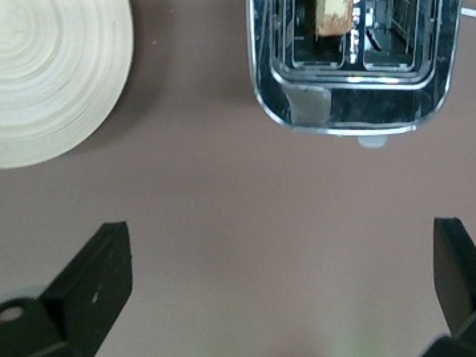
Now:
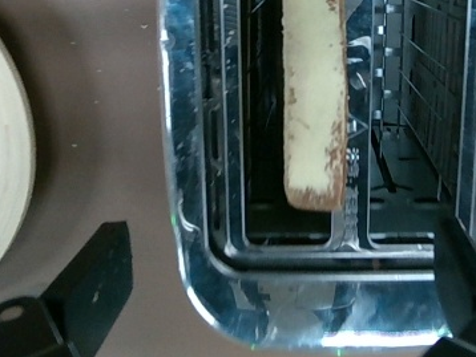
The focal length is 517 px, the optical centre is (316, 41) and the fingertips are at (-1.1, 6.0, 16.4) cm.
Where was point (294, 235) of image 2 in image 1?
[321, 62]
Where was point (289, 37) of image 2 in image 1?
out of view
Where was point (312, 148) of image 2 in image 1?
out of view
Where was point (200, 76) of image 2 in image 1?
out of view
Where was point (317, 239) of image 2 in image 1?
[334, 65]
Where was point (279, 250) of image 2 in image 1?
[313, 69]
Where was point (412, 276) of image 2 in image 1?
[389, 86]
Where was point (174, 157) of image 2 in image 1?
[255, 10]
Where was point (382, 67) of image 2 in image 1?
out of view
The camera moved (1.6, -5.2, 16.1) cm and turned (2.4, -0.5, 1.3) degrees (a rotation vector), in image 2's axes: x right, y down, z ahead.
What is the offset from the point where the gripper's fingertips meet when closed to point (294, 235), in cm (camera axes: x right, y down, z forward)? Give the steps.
Match in image 1: (321, 62)
Lens distortion: small
Without the rotation = (321, 62) rotated by (-2.4, 0.5, -1.3) degrees = (326, 84)
Shift in y = 84 - 235 = -151 px
Pixels from centre = 84 - 41 = 43 px
Depth = (focal length * move down - pixels from centre * move ahead) / shift = (517 * (-5.2) - 43 * 16.1) / (-151) = (-2688.4 - 692.3) / (-151) = -3380.7 / (-151) = 22.4 cm
Right of the camera = (x - centre x) * depth / focal length = (294 - 316) * 22.4 / 517 = -1.0 cm
Down from the camera = (y - centre y) * depth / focal length = (235 - 41) * 22.4 / 517 = 8.4 cm
Offset = (right, down, depth) - fingertips = (-1.0, 8.4, 22.4) - (-1.1, 6.0, 16.4) = (0.1, 2.4, 6.0) cm
Between the fingers? no
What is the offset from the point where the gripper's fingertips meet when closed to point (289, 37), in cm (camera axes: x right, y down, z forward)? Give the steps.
Match in image 1: out of view, so can't triangulate
Depth ≈ 16.2 cm
Right of the camera = (x - centre x) * depth / focal length = (289 - 316) * 16.2 / 517 = -0.8 cm
Down from the camera = (y - centre y) * depth / focal length = (37 - 41) * 16.2 / 517 = -0.1 cm
Offset = (right, down, depth) - fingertips = (-0.8, -0.1, 16.2) - (-1.1, 6.0, 16.4) = (0.3, -6.1, -0.2) cm
Between the fingers? no
